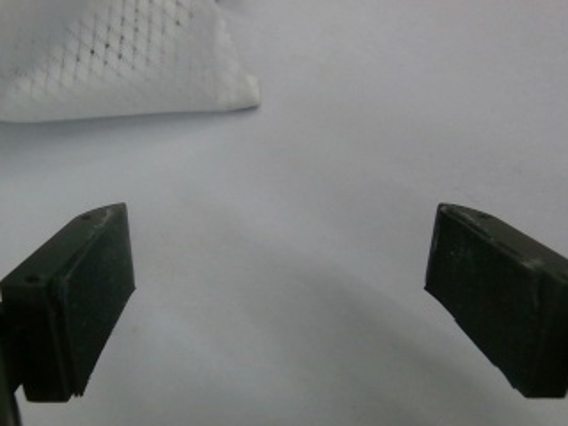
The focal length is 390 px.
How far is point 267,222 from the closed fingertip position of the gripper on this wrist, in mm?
38

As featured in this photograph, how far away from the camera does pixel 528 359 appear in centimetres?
7.0

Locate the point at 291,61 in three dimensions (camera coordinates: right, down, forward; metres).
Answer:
(0.004, -0.077, 0.195)

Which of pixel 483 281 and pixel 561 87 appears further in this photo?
pixel 561 87

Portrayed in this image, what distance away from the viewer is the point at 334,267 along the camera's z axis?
0.14 m

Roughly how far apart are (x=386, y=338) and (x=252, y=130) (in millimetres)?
102

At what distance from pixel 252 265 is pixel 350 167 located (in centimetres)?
5.8

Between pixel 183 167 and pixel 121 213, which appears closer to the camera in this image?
pixel 121 213

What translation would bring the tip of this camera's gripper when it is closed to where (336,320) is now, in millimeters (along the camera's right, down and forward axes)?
(16, 30, 19)

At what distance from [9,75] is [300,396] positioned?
166 millimetres

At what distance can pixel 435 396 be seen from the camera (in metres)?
0.12

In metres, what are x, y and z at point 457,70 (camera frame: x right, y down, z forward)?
(0.082, -0.068, 0.189)

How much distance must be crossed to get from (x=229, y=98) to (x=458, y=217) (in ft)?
0.40

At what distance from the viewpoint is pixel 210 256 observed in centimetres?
14.3

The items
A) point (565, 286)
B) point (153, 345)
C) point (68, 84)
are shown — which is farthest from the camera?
point (68, 84)

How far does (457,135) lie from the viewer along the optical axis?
0.17 metres

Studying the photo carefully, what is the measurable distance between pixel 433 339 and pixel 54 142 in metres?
0.18

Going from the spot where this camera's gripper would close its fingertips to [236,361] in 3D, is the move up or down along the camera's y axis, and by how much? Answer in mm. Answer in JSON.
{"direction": "down", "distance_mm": 42}

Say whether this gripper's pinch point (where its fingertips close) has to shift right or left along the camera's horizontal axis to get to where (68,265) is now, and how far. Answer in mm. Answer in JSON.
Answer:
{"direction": "left", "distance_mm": 40}

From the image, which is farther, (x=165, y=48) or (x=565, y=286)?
(x=165, y=48)

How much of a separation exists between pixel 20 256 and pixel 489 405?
171 millimetres

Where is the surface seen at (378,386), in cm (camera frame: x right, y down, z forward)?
(2.9, 5.4, 12.1)

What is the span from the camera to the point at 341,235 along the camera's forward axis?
5.80 inches

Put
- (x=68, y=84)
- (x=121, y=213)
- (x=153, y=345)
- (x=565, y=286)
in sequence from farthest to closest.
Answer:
(x=68, y=84) → (x=153, y=345) → (x=121, y=213) → (x=565, y=286)

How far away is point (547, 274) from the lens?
67mm

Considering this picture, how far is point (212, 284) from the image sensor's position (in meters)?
0.14

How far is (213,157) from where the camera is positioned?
166 mm
